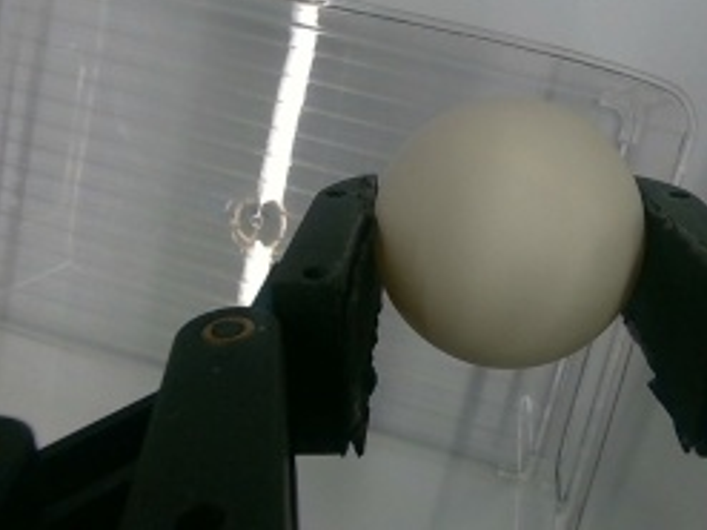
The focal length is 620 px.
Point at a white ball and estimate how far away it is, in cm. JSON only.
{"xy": [510, 230], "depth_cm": 8.3}
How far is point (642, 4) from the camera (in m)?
0.21
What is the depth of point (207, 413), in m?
0.06
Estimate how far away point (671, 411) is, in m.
0.08
